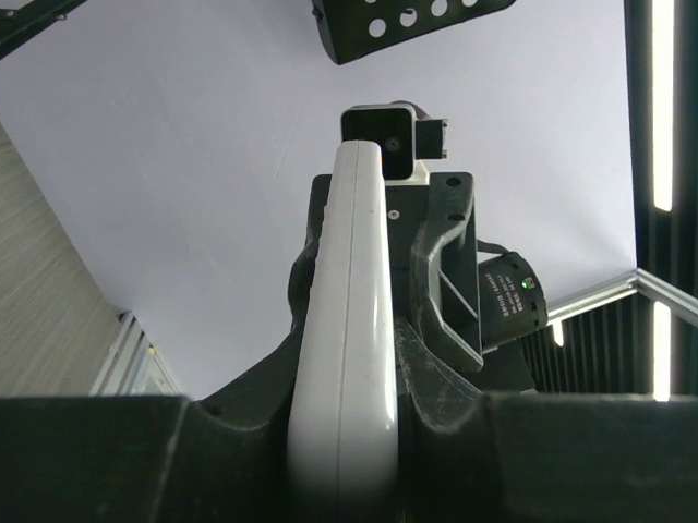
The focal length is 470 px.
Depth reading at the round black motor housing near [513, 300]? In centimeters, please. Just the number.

29.9

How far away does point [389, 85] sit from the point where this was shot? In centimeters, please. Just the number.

72.0

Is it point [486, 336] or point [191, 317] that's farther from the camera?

point [191, 317]

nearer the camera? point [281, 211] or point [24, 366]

point [24, 366]

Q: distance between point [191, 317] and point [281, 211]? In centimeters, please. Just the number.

24.3

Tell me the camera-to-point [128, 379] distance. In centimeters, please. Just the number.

70.1

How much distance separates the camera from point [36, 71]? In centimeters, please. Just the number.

61.8

